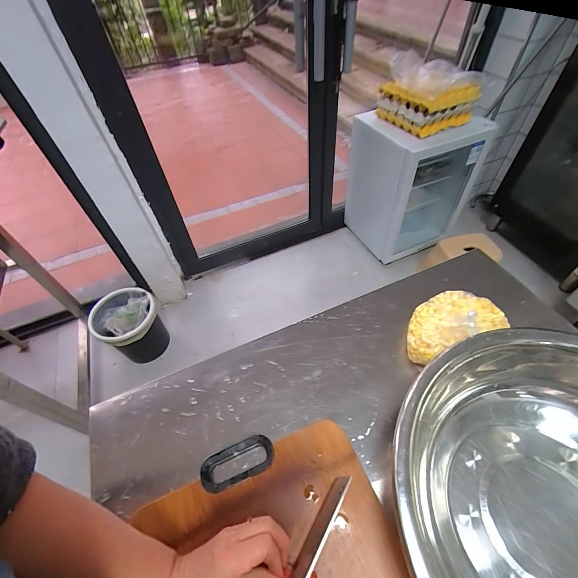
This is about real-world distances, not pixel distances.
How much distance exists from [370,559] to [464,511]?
5.40 inches

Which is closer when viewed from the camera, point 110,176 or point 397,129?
point 110,176

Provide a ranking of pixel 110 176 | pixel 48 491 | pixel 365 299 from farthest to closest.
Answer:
pixel 110 176 > pixel 365 299 > pixel 48 491

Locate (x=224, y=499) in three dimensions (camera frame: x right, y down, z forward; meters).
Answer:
(-0.080, 0.262, 0.383)

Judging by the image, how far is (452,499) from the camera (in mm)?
392

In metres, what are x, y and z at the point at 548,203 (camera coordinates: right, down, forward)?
(1.288, -0.423, 1.526)

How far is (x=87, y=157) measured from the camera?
1031 mm

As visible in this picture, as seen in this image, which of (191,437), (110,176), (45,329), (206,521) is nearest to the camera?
(206,521)

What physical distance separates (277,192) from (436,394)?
2.066 metres

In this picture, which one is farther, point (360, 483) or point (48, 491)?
point (360, 483)

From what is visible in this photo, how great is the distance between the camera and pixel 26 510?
0.918ft

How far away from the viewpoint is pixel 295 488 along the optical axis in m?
0.387

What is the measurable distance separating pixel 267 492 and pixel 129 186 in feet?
3.926

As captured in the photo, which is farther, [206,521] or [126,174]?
[126,174]

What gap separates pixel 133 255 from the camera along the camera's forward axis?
1301 millimetres

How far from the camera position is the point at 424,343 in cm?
47.8

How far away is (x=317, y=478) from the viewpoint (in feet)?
1.283

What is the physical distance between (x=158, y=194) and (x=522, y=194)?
1.771 m

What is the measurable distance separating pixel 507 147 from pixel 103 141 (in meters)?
1.985

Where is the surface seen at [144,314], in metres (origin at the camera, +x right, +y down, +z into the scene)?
(-0.598, 0.106, 1.268)

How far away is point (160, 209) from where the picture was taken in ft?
4.719

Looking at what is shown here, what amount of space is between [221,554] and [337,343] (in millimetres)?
323

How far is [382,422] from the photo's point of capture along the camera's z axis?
451mm
